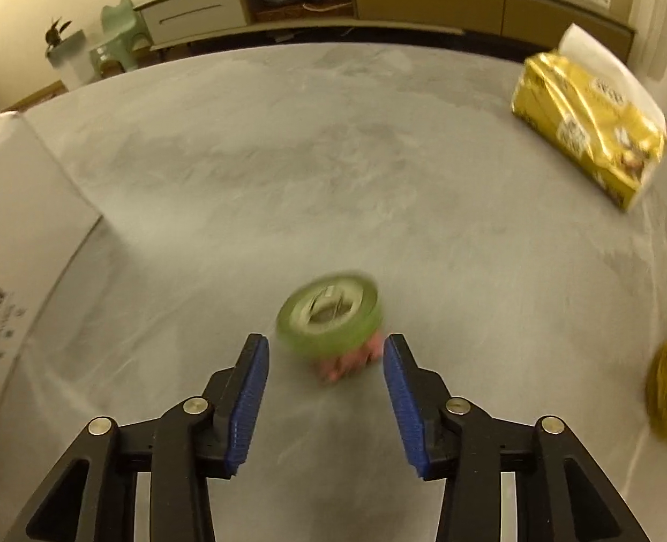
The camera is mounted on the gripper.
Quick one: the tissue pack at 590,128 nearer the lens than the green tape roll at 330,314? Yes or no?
no
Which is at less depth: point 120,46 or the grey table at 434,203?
The closer one is the grey table at 434,203.
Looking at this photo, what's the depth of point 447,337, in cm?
Depth: 15.2 centimeters.
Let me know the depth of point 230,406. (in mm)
Somewhere near 77 millimeters.
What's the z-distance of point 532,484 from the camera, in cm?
Approximately 5.4 centimeters.
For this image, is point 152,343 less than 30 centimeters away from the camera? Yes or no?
yes
